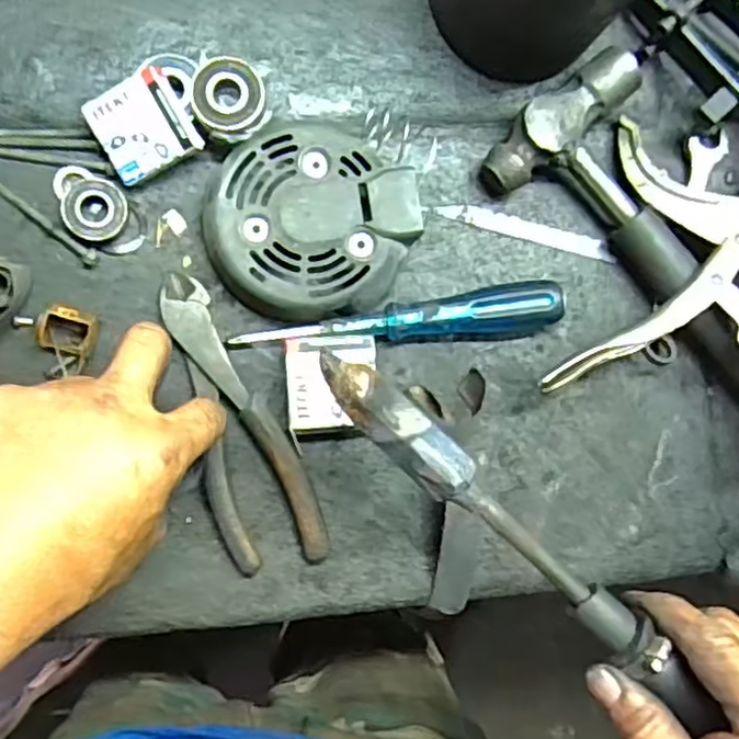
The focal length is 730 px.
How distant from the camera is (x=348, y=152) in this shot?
41.1 centimetres

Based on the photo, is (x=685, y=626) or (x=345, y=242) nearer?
(x=685, y=626)

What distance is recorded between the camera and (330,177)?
1.335 feet

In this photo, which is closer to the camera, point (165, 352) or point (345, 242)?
point (165, 352)

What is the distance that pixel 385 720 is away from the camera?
0.50m

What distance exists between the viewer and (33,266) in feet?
1.34

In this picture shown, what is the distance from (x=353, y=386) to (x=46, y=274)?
0.667 feet

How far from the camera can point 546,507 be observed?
440 mm

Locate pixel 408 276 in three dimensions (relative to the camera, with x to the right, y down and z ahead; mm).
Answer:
(24, -56, 443)

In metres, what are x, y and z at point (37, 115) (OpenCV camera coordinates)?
(-0.187, -0.143, 0.409)

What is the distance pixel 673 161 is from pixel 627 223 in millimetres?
77

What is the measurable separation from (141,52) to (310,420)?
0.766 feet

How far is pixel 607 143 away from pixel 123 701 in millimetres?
498

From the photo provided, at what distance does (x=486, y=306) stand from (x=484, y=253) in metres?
0.05

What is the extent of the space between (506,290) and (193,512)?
0.22m

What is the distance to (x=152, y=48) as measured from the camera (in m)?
0.42

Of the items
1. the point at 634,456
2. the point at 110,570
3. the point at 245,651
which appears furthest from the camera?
the point at 245,651

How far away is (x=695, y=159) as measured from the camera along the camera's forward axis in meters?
0.47

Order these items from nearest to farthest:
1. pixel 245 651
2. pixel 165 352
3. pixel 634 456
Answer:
pixel 165 352 < pixel 634 456 < pixel 245 651

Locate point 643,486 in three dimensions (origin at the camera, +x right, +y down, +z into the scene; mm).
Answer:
(169, 72, 451)

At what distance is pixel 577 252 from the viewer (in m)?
0.46

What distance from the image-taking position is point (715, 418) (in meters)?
0.46

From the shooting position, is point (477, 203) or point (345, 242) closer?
point (345, 242)
